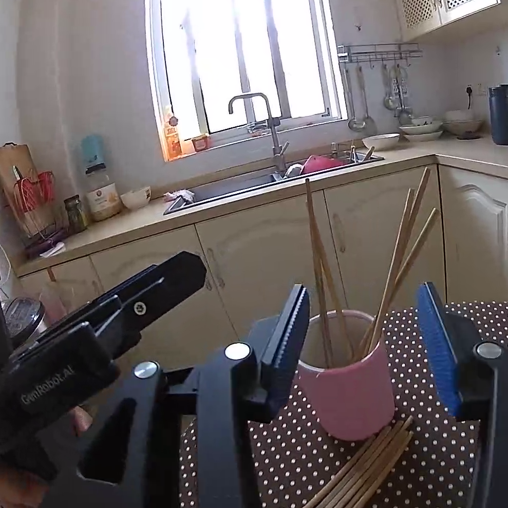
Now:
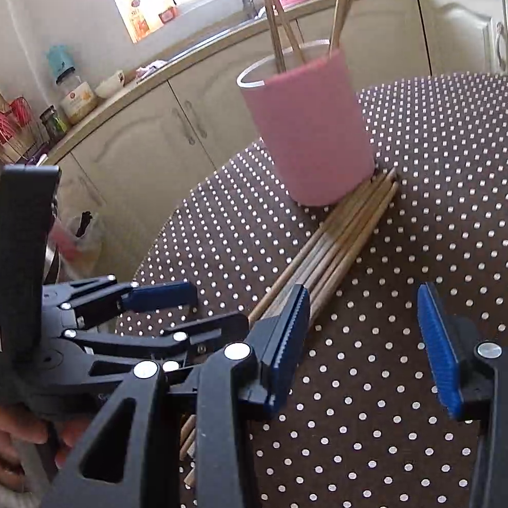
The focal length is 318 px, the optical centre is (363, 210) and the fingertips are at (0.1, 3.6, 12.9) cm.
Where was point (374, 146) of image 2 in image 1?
[395, 388]
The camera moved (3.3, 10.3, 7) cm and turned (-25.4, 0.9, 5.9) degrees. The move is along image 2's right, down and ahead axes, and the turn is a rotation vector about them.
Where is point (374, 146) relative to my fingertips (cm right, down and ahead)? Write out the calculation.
In image 1: (395, 388)
Lens distortion: too large to triangulate
Estimated depth ≈ 30.5 cm
Right of the camera ≈ 1.1 cm
Down from the camera ≈ -6.3 cm
Offset = (right, down, depth) − fingertips = (1.1, -6.3, 30.5) − (0.1, 3.6, 12.9) = (1.0, -9.9, 17.6) cm
Would the fingertips close on that exact spot? no
